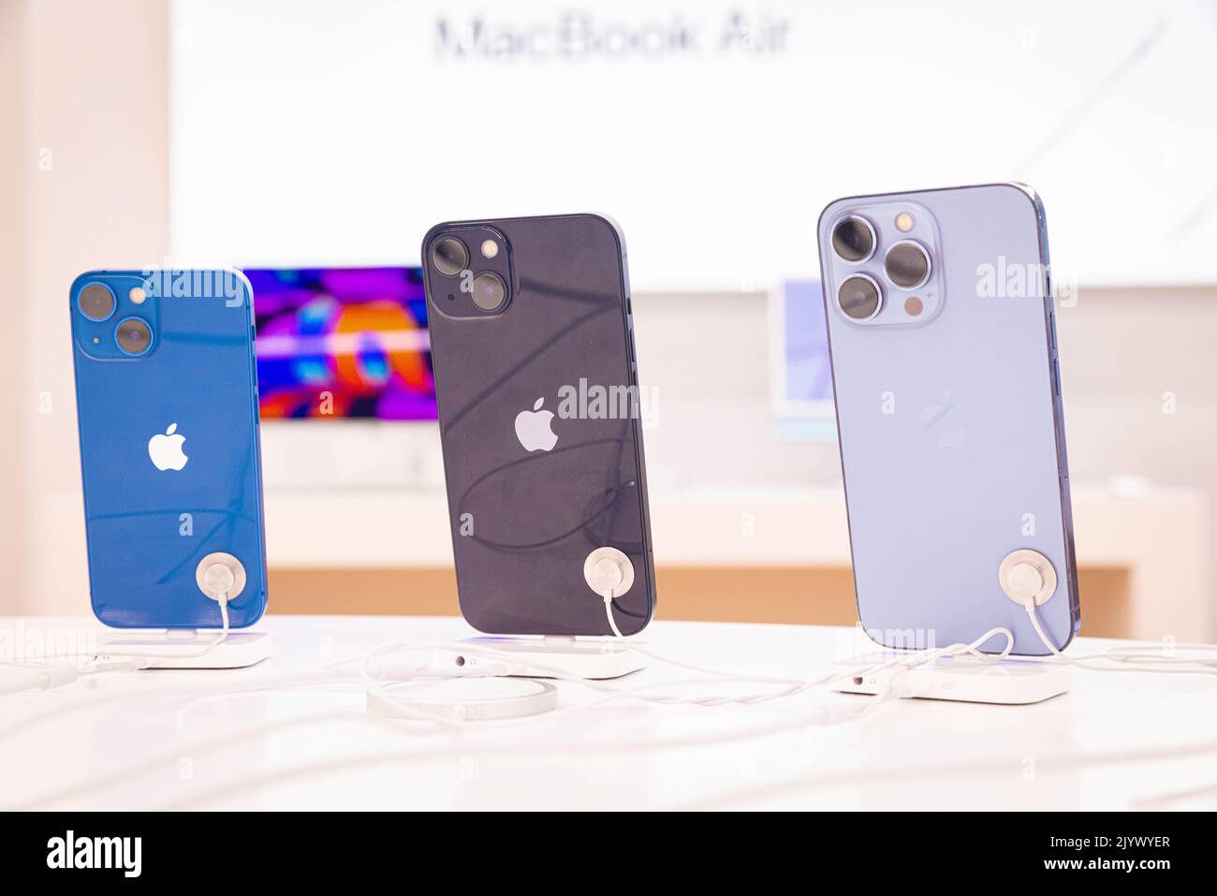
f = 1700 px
- Estimate the camera's range to the blue iphone located at (950, 414). Round it.
- about 57 centimeters
- What distance separates the black iphone located at (539, 418) from the camera? Round it.
- about 61 centimeters
- What's the 3D distance the blue iphone located at (950, 414) to the black iphone located at (539, 418)? Round it.
- about 15 centimeters
- Please report the distance between the lens and the white display stand located at (187, 649). Round it.
- about 61 centimeters
- Camera distance of pixel (118, 284)? Round it.
- about 64 centimeters
